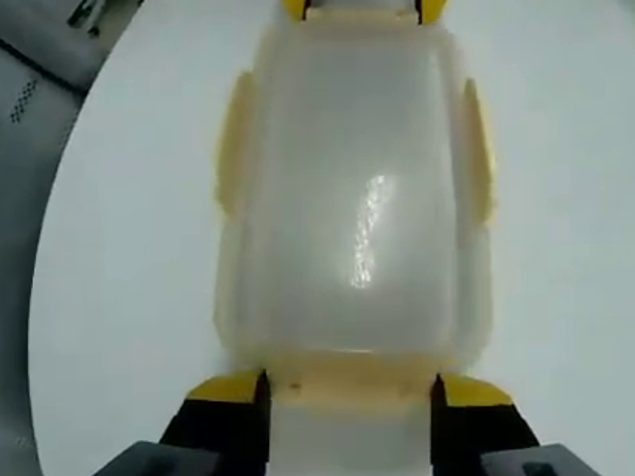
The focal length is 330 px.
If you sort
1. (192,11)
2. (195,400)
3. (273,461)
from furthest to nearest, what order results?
(192,11), (273,461), (195,400)

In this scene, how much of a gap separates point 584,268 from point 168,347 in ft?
0.660

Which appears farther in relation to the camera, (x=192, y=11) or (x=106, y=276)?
(x=192, y=11)

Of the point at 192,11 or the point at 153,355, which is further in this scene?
the point at 192,11

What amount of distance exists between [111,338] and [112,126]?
121 mm

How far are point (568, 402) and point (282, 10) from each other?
27.4 cm

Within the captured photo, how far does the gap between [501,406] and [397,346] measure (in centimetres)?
5.6

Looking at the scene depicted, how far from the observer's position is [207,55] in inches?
6.61

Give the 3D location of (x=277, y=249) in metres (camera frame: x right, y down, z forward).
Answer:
(-0.017, 0.005, 0.138)

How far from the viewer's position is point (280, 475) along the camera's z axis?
11.6cm

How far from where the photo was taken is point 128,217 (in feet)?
0.489

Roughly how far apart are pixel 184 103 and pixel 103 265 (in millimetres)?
97

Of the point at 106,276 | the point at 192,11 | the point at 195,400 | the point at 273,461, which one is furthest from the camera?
the point at 192,11

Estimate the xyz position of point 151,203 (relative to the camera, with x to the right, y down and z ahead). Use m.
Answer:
(-0.083, -0.017, 0.149)

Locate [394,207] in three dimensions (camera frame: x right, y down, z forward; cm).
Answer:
(3.3, -1.3, 13.7)

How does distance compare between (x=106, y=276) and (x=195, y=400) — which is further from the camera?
(x=106, y=276)

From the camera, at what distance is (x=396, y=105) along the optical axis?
149 millimetres

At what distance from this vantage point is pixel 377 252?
0.134 meters

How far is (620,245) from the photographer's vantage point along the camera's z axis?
12.2cm

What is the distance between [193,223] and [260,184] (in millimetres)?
36

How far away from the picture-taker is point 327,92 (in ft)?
0.501

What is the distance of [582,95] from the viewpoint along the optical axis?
0.143 metres

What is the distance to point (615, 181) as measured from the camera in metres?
0.129
